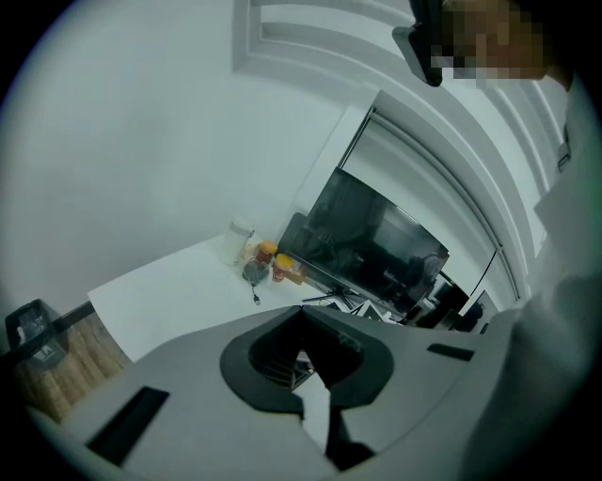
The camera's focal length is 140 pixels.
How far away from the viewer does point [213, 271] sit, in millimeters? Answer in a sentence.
In this image, the depth of point [213, 271] is roughly 406 millimeters.
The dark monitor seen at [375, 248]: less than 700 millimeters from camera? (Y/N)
Y
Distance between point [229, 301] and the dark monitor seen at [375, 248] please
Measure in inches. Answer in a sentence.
The straight-line distance between point [229, 301] and the dark monitor seen at [375, 248] is 20.0 inches.
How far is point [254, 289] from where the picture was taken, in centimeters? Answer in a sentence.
In camera coordinates, point [254, 289] has a depth of 43.5 centimeters.
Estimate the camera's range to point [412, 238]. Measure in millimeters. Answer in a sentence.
The z-distance from the camera to point [412, 238] is 463 millimeters.
